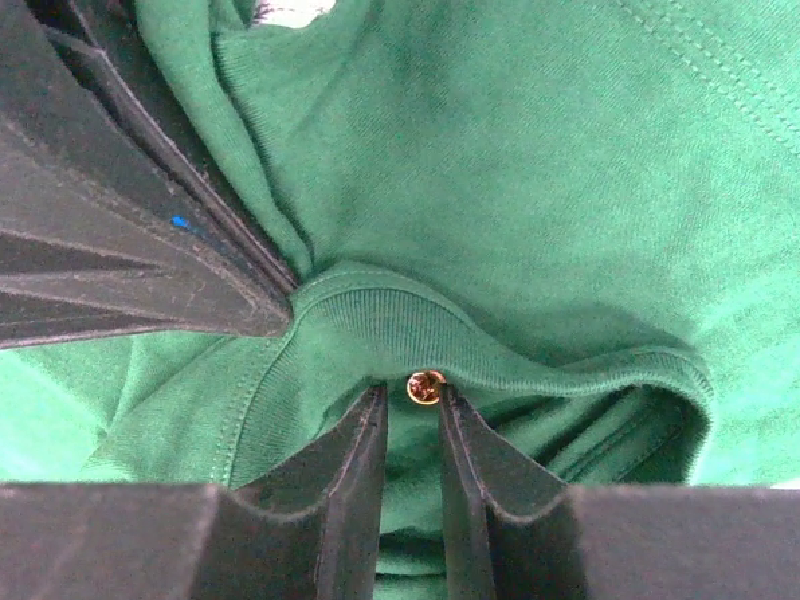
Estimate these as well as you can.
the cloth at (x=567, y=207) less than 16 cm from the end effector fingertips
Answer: Yes
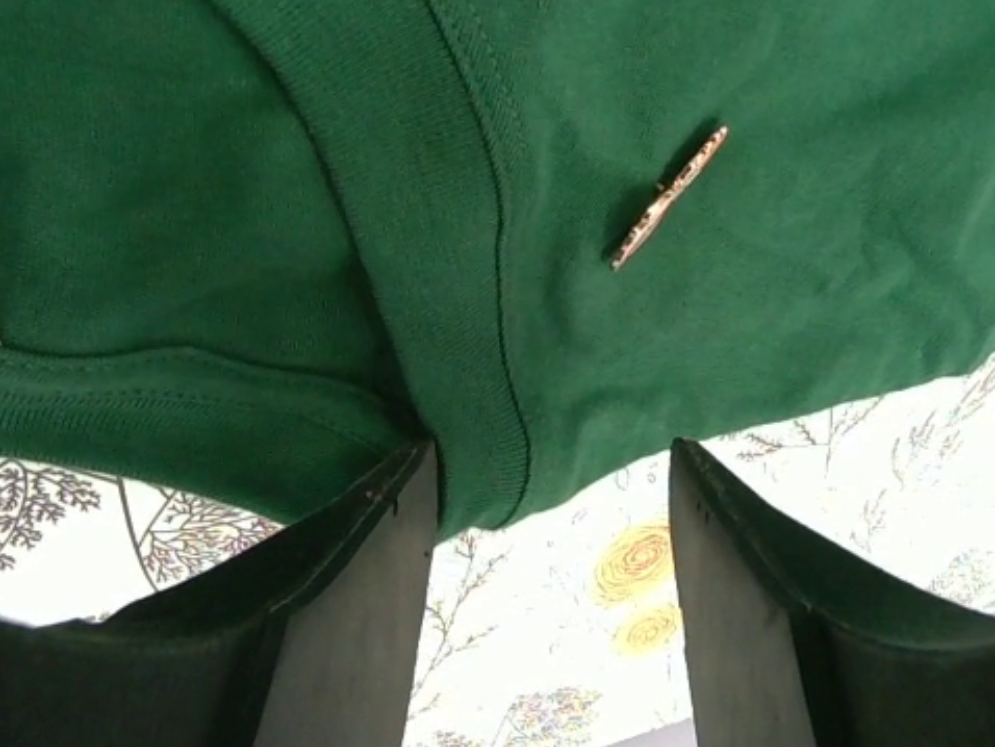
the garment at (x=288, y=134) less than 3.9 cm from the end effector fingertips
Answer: No
